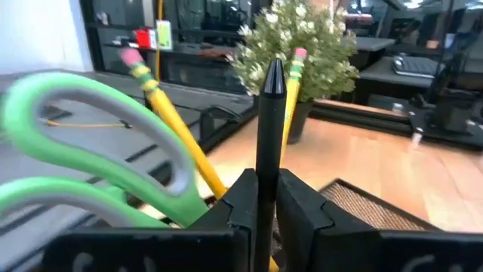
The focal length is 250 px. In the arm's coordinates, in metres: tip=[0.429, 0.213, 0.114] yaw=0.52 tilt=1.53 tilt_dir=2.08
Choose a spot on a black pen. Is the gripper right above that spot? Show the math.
Black pen: pixel (269, 128)
Where the gripper would land: below the picture
Gap right in the picture ≈ -0.002 m
Gap up in the picture ≈ -0.010 m (measured parallel to the ground, though from here the point appears above the landing spot)
Picture right, in the arm's axes = (cos(yaw), sin(yaw)) = (cos(0.52), sin(0.52)) = (0.868, 0.497)
Picture up, in the arm's axes = (-sin(yaw), cos(yaw)) = (-0.497, 0.868)
Move = gap right × picture right + gap up × picture up = -0.002 × (0.868, 0.497) + (-0.010) × (-0.497, 0.868) = (0.003, -0.010) m
Goal = tip + move = (0.429, 0.213) + (0.003, -0.010) = (0.432, 0.203) m
Length of the move = √(0.003² + (-0.010)²) = 0.010 m
Lined up (within 0.02 m)? 0.010 < 0.02, so yes
